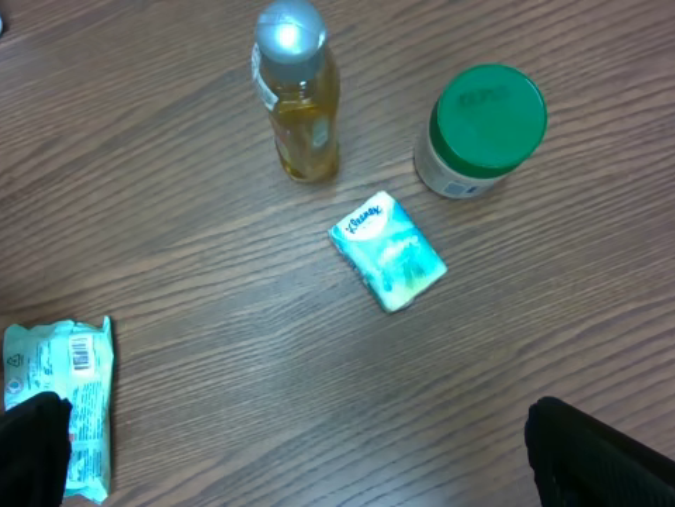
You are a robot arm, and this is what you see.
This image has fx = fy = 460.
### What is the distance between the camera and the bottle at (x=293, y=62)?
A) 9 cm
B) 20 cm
B) 20 cm

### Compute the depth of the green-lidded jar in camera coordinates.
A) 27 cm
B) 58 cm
A) 27 cm

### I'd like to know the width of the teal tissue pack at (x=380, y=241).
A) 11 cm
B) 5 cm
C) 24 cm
B) 5 cm

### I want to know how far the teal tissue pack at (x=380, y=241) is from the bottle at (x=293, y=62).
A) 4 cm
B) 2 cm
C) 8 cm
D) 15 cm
D) 15 cm

